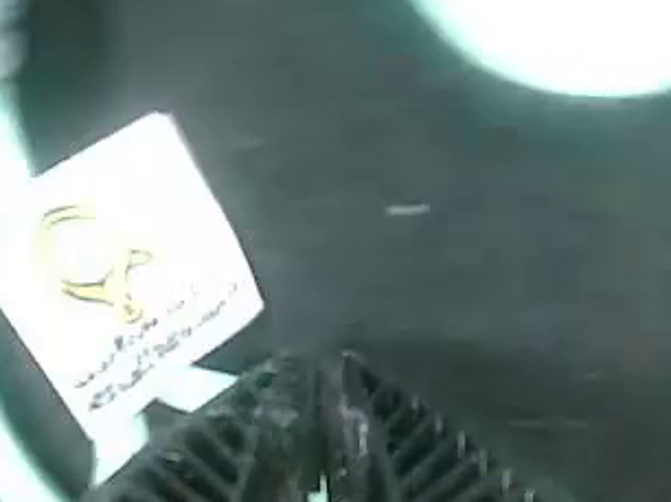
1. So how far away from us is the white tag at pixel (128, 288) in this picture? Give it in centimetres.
13.3 centimetres
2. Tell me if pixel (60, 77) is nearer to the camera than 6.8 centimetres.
no
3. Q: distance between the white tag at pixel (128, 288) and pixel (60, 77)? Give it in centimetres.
2.8 centimetres
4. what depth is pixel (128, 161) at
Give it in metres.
0.129 metres
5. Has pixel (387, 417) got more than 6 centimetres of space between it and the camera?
yes
